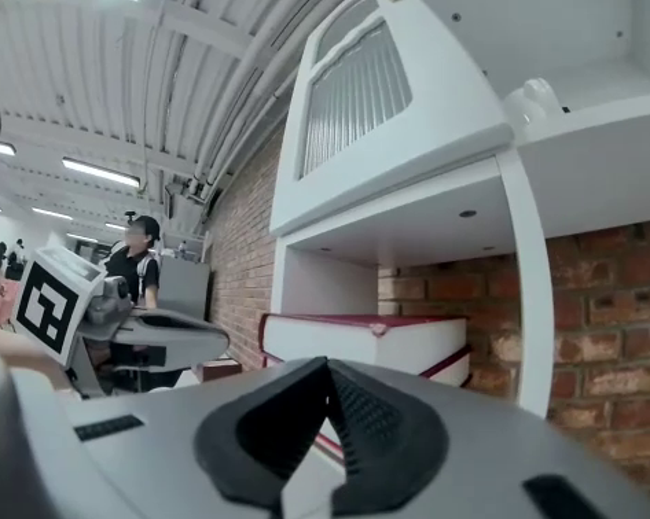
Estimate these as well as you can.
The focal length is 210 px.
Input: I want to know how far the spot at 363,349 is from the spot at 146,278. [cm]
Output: That's roughly 155.2 centimeters.
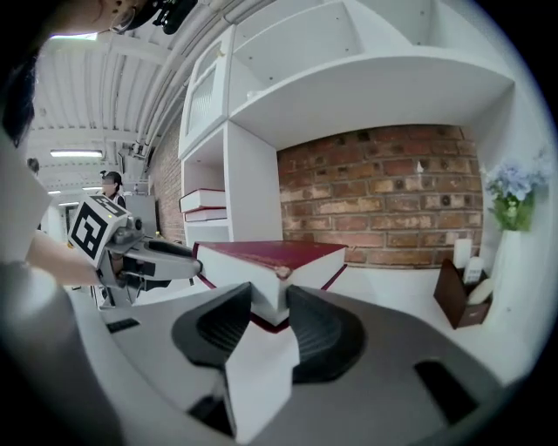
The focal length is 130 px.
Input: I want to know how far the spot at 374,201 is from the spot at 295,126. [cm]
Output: That's roughly 33.6 centimeters.
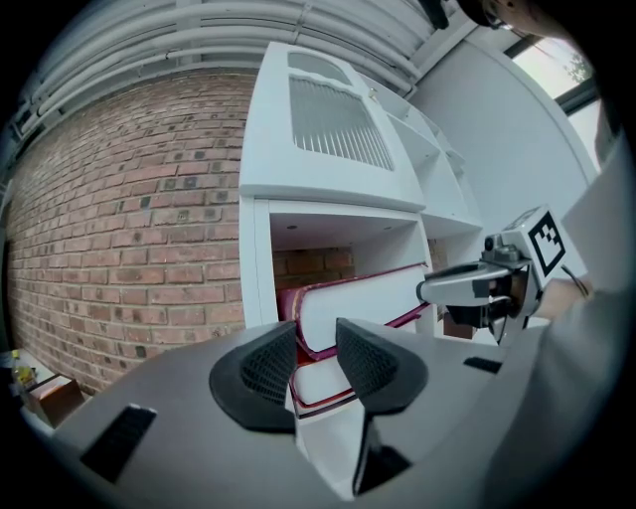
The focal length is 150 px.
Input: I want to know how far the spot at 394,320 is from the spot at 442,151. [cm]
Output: That's roughly 72.8 centimeters.
